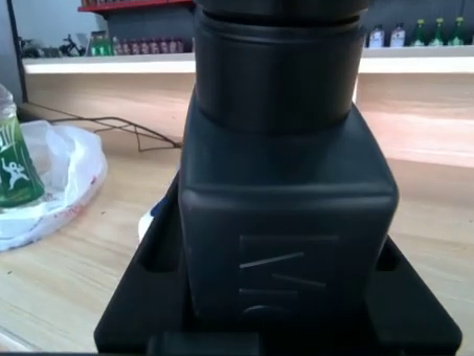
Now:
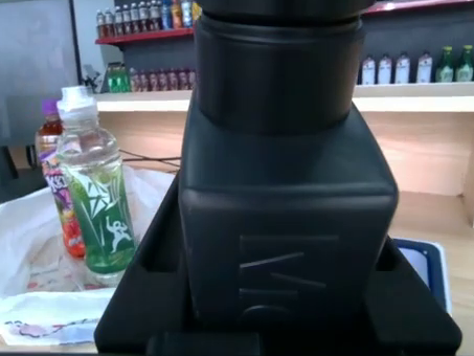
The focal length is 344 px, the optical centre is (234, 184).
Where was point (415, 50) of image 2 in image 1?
[390, 23]
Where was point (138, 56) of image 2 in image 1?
[122, 24]
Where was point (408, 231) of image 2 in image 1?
hidden
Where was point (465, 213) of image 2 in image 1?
hidden
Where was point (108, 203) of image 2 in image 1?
[1, 146]
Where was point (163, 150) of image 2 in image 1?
[102, 112]
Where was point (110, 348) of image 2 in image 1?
on the gripper
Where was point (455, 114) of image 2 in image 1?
hidden
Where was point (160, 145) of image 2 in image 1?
[100, 107]
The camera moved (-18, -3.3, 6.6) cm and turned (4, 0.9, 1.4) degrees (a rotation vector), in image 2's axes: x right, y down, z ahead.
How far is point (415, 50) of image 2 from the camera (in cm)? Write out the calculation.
In image 1: (390, 23)
Lens distortion: small
Without the rotation = (390, 23) rotated by (-4, -0.9, -1.4) degrees = (376, 49)
Shift in x = 376 − 415 = -39 px
Pixels from centre = 376 − 234 = 142 px
Depth = (focal length × move right − pixels from centre × move ahead) / shift = (344 × (-18) − 142 × 6.6) / (-39) = (-6192 − 937.2) / (-39) = -7129.2 / (-39) = 182.8 cm
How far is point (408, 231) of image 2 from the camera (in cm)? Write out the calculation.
In image 1: hidden, so can't triangulate
Depth ≈ 48.2 cm
